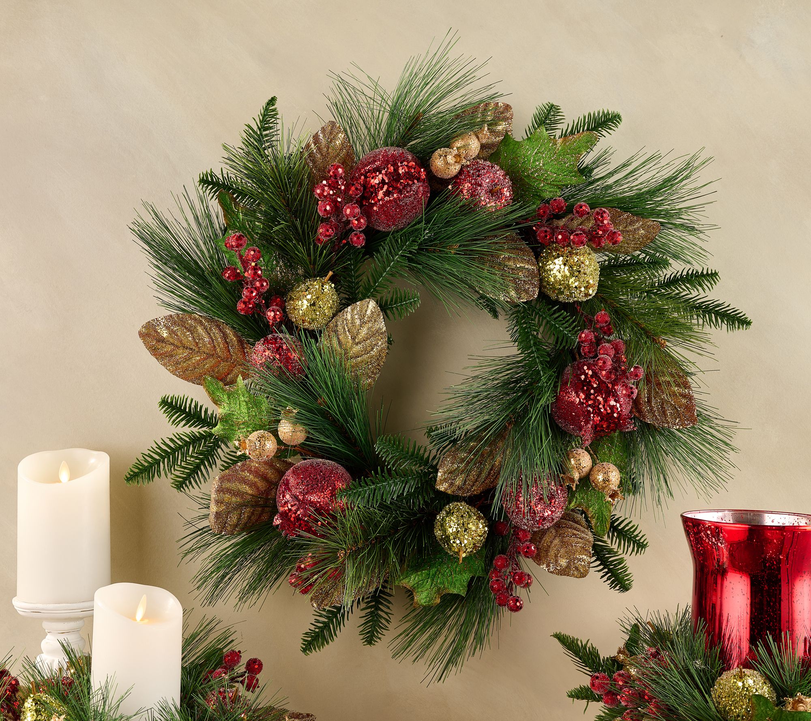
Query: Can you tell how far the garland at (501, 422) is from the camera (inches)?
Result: It's roughly 33.2 inches from the lens.
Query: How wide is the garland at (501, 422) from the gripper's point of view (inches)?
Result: 23.8 inches or so.
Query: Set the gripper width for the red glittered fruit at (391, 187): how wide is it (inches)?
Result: Close to 3.0 inches.
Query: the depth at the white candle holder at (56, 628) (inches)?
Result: I'd say 37.3 inches.
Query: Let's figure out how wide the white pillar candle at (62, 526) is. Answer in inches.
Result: Around 3.6 inches across.
